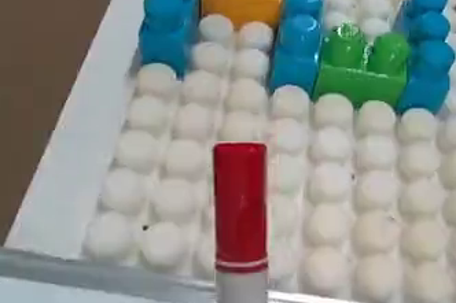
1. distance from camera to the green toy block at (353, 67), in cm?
~37.0 cm
